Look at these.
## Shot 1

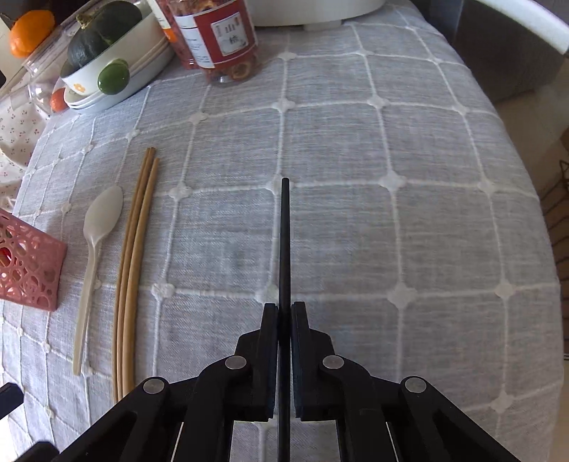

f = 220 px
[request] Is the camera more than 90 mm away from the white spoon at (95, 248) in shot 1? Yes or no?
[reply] Yes.
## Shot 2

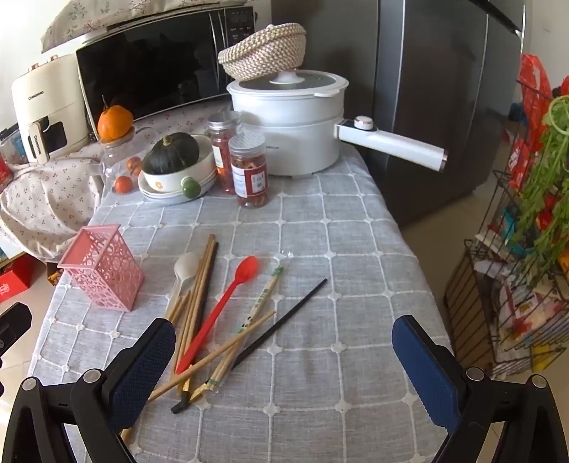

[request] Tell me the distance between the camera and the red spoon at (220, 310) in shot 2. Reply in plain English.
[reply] Approximately 296 mm.
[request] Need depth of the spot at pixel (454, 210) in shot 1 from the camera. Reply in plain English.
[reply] Close to 136 mm.
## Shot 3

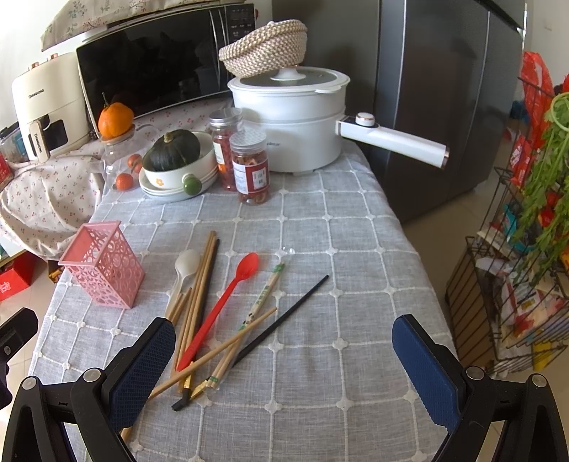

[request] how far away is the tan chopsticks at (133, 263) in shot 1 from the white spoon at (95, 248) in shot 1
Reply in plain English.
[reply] roughly 52 mm
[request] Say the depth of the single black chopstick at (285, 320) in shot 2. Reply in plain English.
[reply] That's 294 mm.
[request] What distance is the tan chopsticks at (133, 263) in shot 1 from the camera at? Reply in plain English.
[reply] It's about 155 mm away.
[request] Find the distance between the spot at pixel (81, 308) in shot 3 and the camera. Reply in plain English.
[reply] Estimated at 295 mm.
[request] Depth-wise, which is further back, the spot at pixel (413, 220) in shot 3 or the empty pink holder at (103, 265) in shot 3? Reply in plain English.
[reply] That's the spot at pixel (413, 220) in shot 3.
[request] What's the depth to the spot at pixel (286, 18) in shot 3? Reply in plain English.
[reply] 566 mm from the camera.
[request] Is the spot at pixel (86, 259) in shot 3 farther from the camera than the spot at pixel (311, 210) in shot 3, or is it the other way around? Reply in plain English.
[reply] The spot at pixel (311, 210) in shot 3 sits farther back.
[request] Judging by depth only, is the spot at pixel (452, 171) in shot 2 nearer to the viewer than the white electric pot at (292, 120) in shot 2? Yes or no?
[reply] No.
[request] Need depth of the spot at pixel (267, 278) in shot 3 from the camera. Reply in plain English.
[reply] It's roughly 337 mm from the lens.
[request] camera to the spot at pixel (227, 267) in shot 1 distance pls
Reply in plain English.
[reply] That's 149 mm.
